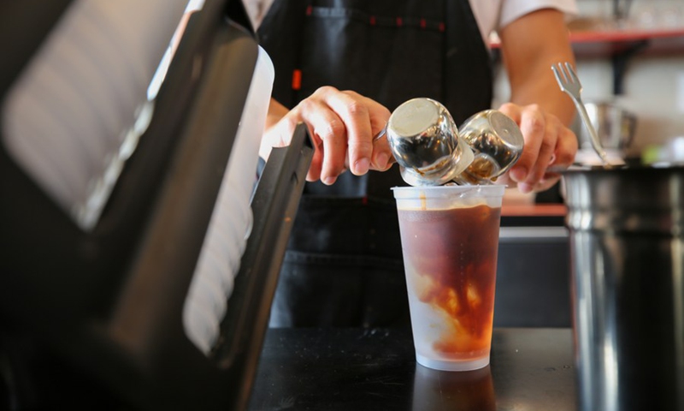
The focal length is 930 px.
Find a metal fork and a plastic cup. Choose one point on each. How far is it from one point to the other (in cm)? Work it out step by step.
Metal fork: at (575, 95), depth ≈ 81.9 cm
Plastic cup: at (451, 271), depth ≈ 71.1 cm
Offset in the image plane ≈ 19.2 cm
Depth offset = 81.9 − 71.1 = 10.8 cm
Total distance = √(offset in the image plane² + depth offset²) = √(19.2² + 10.8²) = 22.0 cm
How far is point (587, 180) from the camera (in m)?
0.56
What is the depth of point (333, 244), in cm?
109.8
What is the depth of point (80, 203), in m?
0.47
